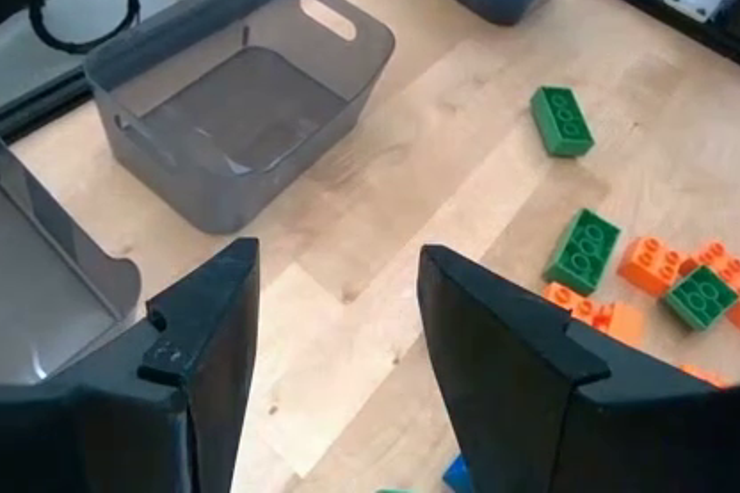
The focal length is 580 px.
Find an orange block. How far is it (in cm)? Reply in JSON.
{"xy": [650, 262], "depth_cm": 41.7}
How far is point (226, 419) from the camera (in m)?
0.078
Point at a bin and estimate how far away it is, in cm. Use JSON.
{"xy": [235, 82], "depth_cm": 48.7}
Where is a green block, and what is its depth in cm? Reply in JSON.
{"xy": [566, 137], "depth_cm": 48.6}
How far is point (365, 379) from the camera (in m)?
0.356
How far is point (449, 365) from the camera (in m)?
0.091
